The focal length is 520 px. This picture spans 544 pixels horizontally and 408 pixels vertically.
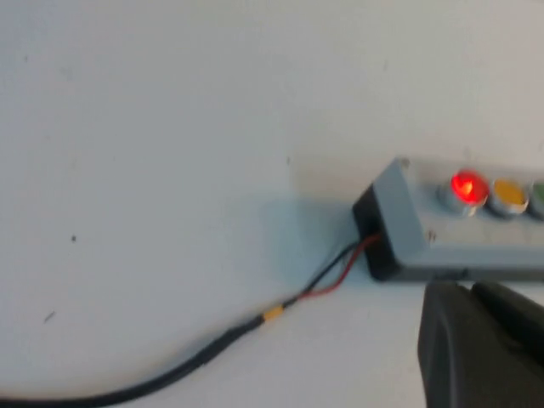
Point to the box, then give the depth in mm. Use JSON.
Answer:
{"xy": [408, 229], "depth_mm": 313}

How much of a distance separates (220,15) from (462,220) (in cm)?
28.4

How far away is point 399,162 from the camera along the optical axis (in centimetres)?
32.8

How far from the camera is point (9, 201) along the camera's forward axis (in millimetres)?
324

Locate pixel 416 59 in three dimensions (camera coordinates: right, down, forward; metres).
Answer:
(0.136, -0.142, 0.496)

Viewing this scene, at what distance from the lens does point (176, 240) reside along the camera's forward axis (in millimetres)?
336

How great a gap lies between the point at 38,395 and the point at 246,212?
16.7cm

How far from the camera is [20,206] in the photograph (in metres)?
0.324

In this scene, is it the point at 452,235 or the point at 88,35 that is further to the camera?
the point at 88,35

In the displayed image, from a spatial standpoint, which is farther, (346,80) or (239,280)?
(346,80)

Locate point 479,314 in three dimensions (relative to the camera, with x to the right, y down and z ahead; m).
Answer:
(0.039, 0.020, 0.098)

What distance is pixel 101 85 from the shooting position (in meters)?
0.389

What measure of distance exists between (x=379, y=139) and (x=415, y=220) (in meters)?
0.138

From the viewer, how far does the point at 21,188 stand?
0.331 meters

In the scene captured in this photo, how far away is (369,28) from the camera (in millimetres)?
505

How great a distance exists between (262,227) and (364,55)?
0.722 feet

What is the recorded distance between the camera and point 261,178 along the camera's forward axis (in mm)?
381
